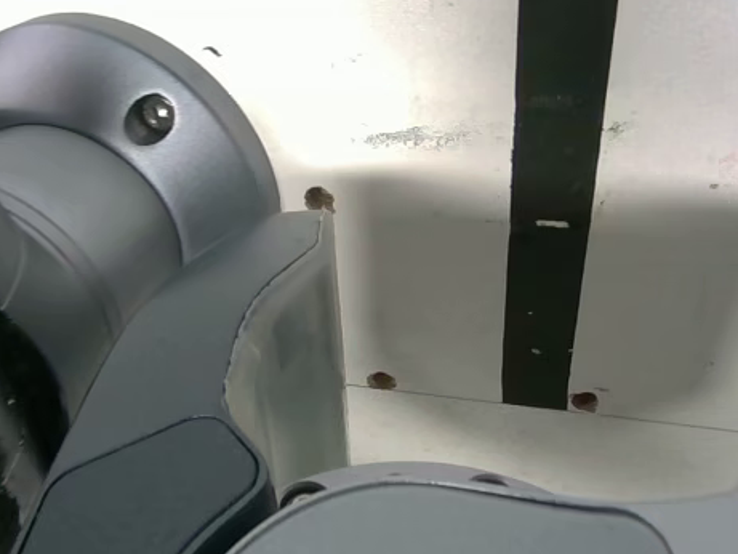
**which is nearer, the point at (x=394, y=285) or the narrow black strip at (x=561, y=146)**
The narrow black strip at (x=561, y=146).

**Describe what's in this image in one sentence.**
Grey robot or gripper parts fill the left and bottom of the view over a scuffed whitish surface with a black stripe and a few small brown spots.

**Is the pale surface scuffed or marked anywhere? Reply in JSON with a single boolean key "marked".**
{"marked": true}

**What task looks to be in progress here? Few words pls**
No clear task visible

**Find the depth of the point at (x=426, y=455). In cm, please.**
23.0 cm.

